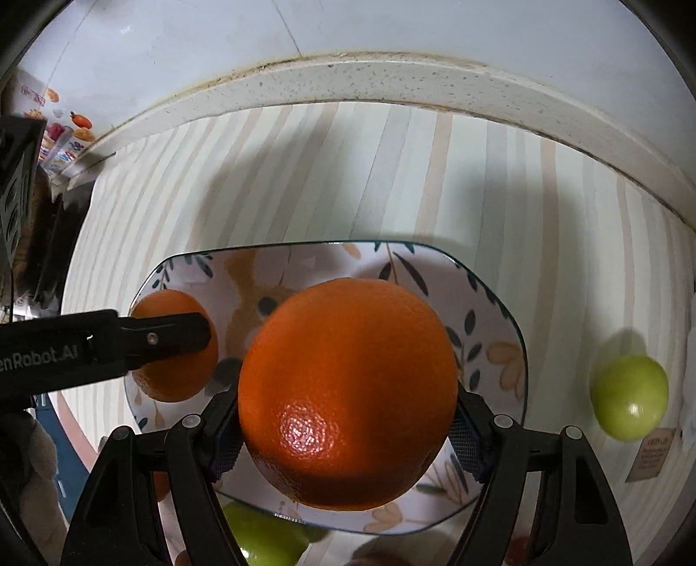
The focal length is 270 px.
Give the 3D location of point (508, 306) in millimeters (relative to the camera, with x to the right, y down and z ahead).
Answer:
(92, 6, 133)

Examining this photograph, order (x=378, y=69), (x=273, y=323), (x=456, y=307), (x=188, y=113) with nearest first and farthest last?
(x=273, y=323) → (x=456, y=307) → (x=378, y=69) → (x=188, y=113)

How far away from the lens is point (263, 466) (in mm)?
70

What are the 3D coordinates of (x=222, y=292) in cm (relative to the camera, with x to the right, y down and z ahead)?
(-8.1, -0.2, 16.2)

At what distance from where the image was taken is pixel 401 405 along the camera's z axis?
6.4cm

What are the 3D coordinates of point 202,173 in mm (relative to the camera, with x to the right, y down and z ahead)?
(-136, -115, 209)

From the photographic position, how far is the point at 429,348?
0.241ft

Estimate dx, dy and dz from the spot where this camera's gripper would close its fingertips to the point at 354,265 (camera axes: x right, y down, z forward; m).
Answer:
(0.003, -0.052, 0.006)

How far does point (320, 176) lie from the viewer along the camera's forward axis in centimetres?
17.6

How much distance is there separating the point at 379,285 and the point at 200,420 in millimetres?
73

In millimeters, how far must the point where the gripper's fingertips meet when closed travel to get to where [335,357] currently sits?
66

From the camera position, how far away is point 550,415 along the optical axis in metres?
0.114

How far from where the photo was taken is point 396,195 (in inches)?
6.29

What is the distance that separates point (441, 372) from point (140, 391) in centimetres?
21.8

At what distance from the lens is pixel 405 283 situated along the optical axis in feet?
0.437

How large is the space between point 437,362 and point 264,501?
0.135 meters

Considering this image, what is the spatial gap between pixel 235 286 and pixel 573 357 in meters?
0.216

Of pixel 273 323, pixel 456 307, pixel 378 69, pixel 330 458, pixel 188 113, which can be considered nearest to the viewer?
pixel 330 458

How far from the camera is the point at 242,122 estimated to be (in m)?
0.210

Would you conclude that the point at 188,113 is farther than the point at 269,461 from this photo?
Yes

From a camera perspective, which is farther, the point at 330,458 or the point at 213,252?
the point at 213,252

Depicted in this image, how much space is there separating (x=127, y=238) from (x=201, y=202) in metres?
0.129

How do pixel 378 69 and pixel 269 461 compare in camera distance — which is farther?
pixel 378 69

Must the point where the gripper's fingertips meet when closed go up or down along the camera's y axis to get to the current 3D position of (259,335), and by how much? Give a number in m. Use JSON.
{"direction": "up", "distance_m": 0.024}

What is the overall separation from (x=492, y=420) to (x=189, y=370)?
0.131 m

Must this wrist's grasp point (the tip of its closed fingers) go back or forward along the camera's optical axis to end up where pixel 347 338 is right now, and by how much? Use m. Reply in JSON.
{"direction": "back", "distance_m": 0.060}

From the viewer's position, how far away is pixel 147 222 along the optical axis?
0.221 m
